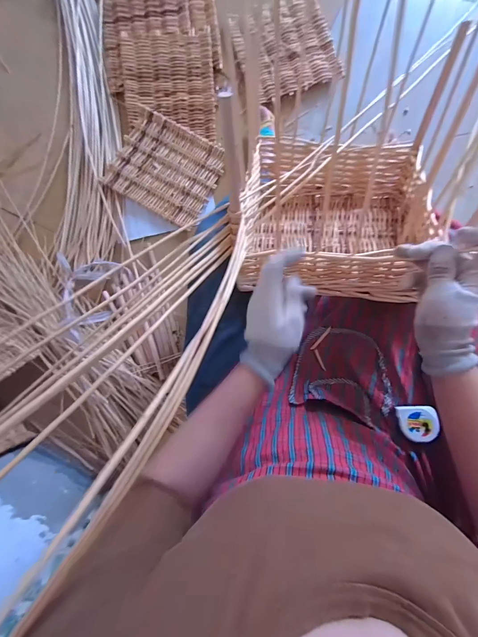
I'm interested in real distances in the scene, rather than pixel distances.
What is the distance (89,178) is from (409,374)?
961 millimetres

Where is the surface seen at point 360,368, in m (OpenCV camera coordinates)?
(0.200, 0.082, 0.477)

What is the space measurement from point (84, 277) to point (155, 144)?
0.440 metres

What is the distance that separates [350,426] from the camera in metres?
0.418

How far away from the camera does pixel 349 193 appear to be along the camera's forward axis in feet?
1.943

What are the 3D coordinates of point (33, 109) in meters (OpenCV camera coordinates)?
(-0.656, -0.667, 0.919)

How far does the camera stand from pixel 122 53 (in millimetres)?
824

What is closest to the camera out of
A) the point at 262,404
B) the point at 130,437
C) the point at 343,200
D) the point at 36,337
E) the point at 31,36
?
the point at 130,437

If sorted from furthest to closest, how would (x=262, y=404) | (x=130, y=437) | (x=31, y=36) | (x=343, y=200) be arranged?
1. (x=31, y=36)
2. (x=343, y=200)
3. (x=262, y=404)
4. (x=130, y=437)

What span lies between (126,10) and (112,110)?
27.9 centimetres

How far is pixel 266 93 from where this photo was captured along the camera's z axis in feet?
2.765

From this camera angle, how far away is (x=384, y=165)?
55.7cm

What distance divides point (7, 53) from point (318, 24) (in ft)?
3.102

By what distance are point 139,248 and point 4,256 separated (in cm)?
38.3

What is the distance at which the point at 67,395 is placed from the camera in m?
0.786

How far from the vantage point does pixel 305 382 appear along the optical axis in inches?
19.40

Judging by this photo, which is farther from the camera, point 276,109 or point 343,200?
point 276,109

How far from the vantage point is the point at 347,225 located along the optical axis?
0.555 metres

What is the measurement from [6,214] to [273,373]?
0.997 m

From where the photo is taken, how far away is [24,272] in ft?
2.691

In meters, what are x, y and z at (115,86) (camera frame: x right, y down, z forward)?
(-0.363, -0.685, 0.850)

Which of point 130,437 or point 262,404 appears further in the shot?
point 262,404
